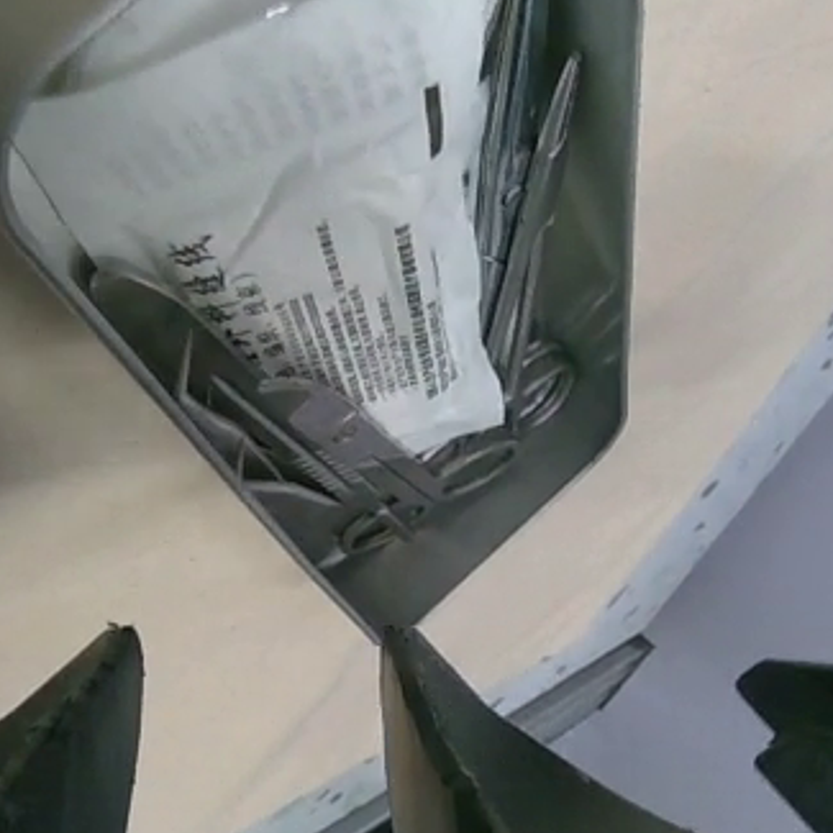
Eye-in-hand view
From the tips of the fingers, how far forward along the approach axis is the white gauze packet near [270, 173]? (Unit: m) Approx. 0.036 m.
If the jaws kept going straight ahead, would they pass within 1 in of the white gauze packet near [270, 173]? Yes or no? No.
